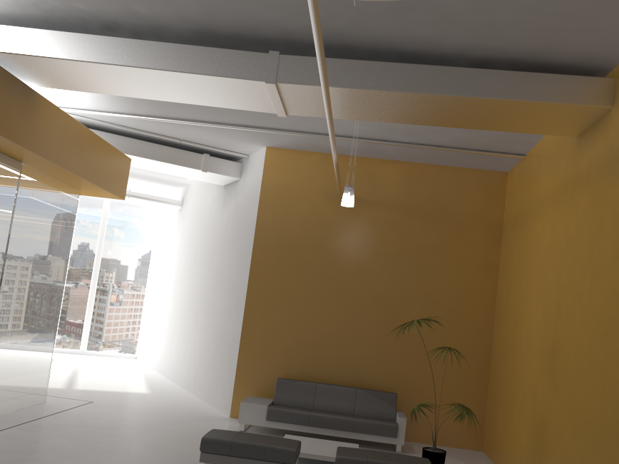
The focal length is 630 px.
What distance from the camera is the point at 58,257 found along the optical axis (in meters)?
9.49

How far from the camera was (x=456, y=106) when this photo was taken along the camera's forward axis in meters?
6.40

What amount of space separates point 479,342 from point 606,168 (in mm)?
4705

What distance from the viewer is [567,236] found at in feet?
22.6

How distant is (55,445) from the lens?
23.4 feet

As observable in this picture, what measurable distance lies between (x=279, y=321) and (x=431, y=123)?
462 cm

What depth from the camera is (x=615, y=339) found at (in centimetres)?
528

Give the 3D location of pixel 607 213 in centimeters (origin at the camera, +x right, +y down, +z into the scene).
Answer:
(276, -17, 580)

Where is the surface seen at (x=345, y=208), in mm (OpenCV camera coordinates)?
(598, -389, 10476)

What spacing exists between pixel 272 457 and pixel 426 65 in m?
4.24

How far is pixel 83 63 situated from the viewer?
6.49 meters

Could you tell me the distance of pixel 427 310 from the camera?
33.3 ft

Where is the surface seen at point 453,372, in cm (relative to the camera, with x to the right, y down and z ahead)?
(230, 224, 998)

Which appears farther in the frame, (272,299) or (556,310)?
(272,299)

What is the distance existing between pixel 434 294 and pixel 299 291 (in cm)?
220

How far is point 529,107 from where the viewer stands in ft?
20.4

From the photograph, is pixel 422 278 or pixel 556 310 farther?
pixel 422 278

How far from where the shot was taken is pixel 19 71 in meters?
7.06

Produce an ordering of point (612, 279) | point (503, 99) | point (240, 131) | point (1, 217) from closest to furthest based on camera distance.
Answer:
point (612, 279) < point (503, 99) < point (1, 217) < point (240, 131)

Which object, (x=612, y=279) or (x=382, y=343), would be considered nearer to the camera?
(x=612, y=279)

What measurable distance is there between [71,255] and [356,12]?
525 inches

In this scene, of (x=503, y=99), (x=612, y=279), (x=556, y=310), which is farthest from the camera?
(x=556, y=310)

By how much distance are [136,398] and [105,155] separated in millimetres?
4242
